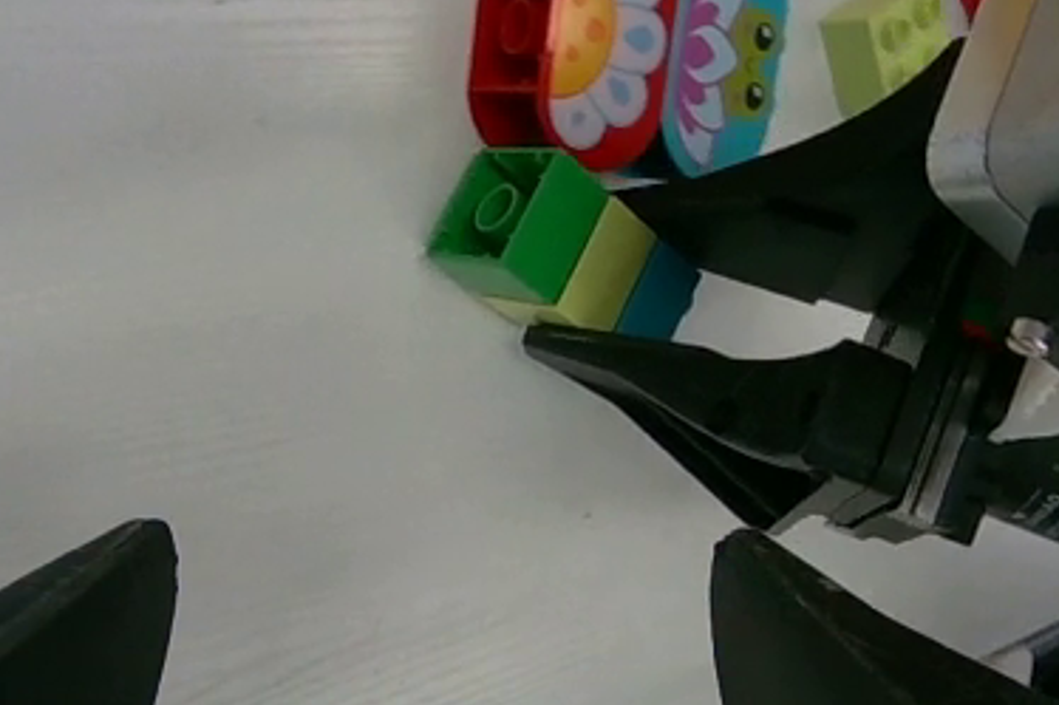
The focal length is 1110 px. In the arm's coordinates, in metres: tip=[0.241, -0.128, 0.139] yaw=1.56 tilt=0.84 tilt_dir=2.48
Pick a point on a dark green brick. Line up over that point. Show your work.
Dark green brick: at (516, 227)
Going straight down, the gripper lands at: (139, 383)
Error right in the image ≈ 0.078 m
Error up in the image ≈ 0.034 m
Image right, in the arm's axes = (cos(yaw), sin(yaw)) = (cos(1.56), sin(1.56)) = (0.011, 1.000)
Image up, in the arm's axes = (-sin(yaw), cos(yaw)) = (-1.000, 0.011)
Move = error right × image right + error up × image up = 0.078 × (0.011, 1.000) + 0.034 × (-1.000, 0.011) = (-0.033, 0.078) m
Target = tip + move = (0.241, -0.128) + (-0.033, 0.078) = (0.208, -0.050) m
Length of the move = √((-0.033)² + 0.078²) = 0.085 m
Lined up to begin with (within 0.02 m)? 0.085 ≥ 0.02, so no
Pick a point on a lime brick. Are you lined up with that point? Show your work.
Lime brick: at (887, 35)
Going straight down, the gripper lands at: (139, 383)
Error right in the image ≈ 0.218 m
Error up in the image ≈ 0.084 m
Image right, in the arm's axes = (cos(yaw), sin(yaw)) = (cos(1.56), sin(1.56)) = (0.011, 1.000)
Image up, in the arm's axes = (-sin(yaw), cos(yaw)) = (-1.000, 0.011)
Move = error right × image right + error up × image up = 0.218 × (0.011, 1.000) + 0.084 × (-1.000, 0.011) = (-0.082, 0.219) m
Target = tip + move = (0.241, -0.128) + (-0.082, 0.219) = (0.159, 0.091) m
Length of the move = √((-0.082)² + 0.219²) = 0.234 m
Lined up (within 0.02 m)? 0.234 ≥ 0.02, so no
